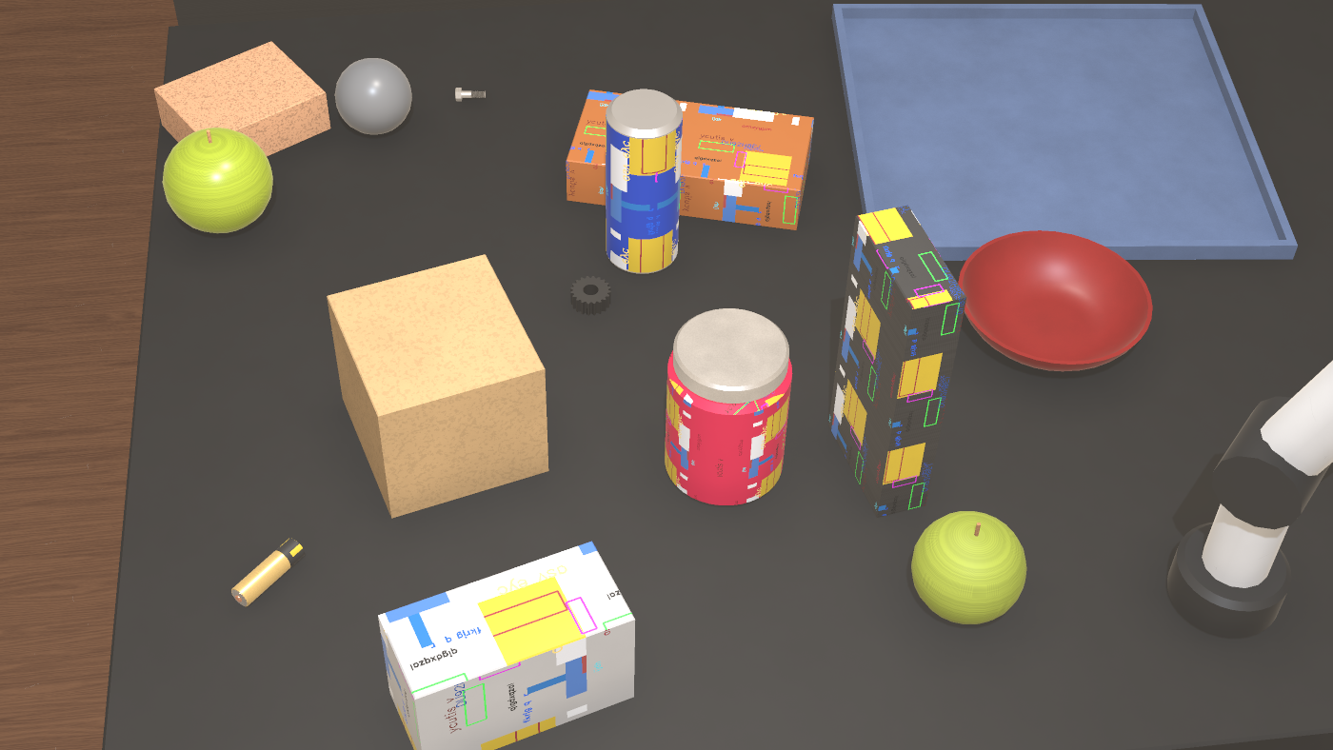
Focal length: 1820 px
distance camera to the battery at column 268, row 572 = 1120 mm
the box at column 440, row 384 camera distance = 1116 mm
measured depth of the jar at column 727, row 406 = 1112 mm
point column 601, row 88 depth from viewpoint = 1483 mm
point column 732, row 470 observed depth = 1150 mm
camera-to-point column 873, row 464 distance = 1161 mm
